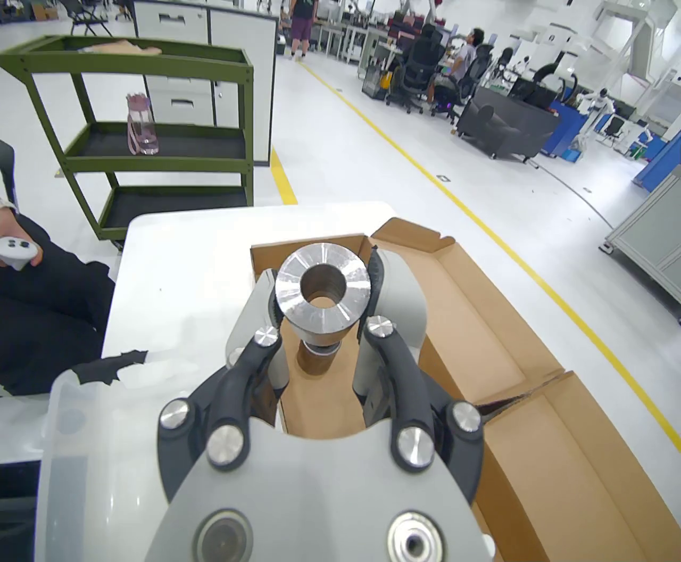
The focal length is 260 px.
lens-to-brown box floor at column 319, row 410 distance (m): 0.3
farther of pixel column 152, row 469 and pixel column 356, row 95: pixel column 356, row 95
deeper object, pixel column 599, row 287 vs pixel column 150, row 383: pixel column 599, row 287
camera range to pixel column 496, row 74 (m): 3.0
distance from camera to pixel column 342, row 16 (m): 4.3
pixel column 546, row 130 camera depth (m): 2.6
